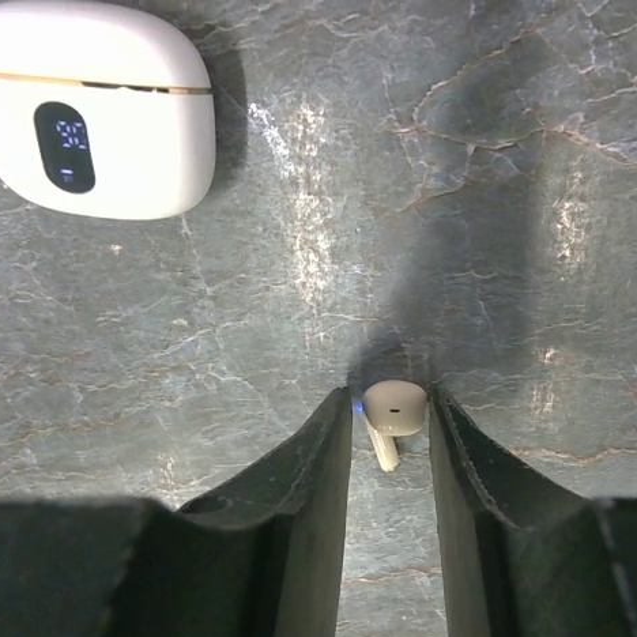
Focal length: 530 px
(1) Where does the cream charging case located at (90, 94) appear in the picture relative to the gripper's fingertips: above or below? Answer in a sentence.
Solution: In the picture, the cream charging case located at (90, 94) is above the gripper's fingertips.
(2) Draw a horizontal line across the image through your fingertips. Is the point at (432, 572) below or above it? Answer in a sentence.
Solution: The point at (432, 572) appears below the fingertips in the image.
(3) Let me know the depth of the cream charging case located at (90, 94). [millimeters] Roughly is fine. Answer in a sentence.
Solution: Seen from the camera, the cream charging case lies at a depth of 107 mm.
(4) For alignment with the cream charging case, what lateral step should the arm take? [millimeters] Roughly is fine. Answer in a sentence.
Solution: Relative to the jaws, the side-to-side position of the cream charging case is 61 mm to the left.
